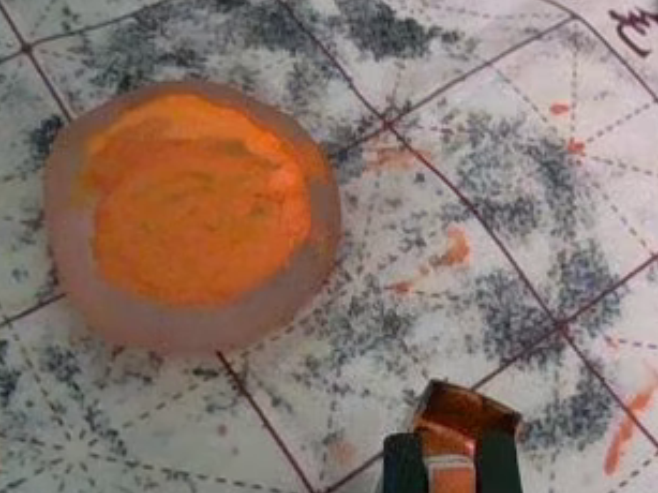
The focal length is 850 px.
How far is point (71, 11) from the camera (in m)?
0.331
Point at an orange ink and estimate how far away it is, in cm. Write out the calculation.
Pixel: (187, 176)
Endpoints: (84, 181), (309, 222)
Apparent span = sqrt((309 - 84)^2 + (222 - 181)^2) = 229 px
Physical span ≈ 7.5 cm
Distance from the camera = focal length * physical span / apparent span = 850 * 7.5 / 229 = 27.8 cm
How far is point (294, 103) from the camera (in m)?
0.323
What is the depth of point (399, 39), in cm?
34.9
